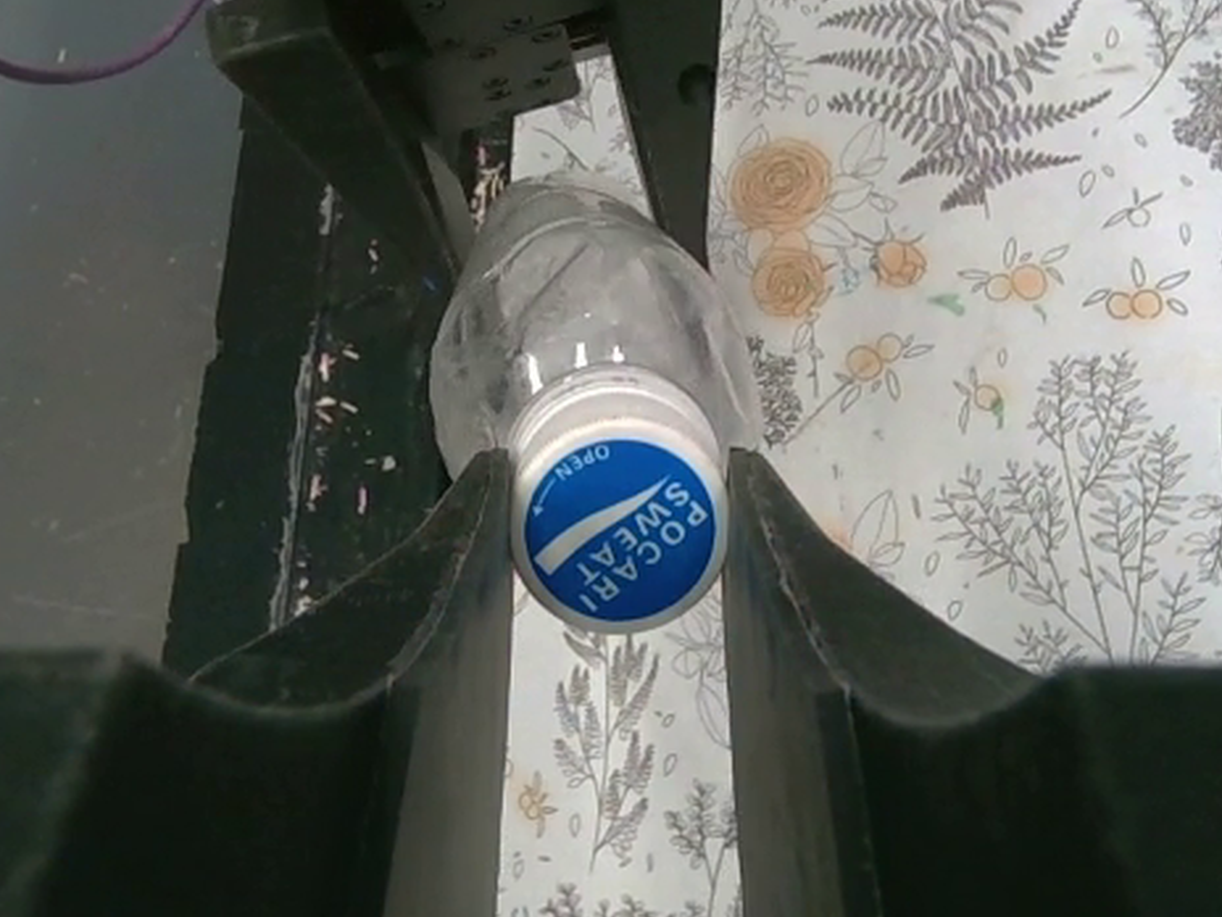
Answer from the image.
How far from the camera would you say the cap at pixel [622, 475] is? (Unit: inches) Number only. 5.0
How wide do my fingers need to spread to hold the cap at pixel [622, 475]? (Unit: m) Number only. 0.026
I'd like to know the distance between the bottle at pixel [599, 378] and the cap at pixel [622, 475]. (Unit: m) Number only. 0.019
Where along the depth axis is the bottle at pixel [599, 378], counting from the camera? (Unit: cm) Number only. 14.2
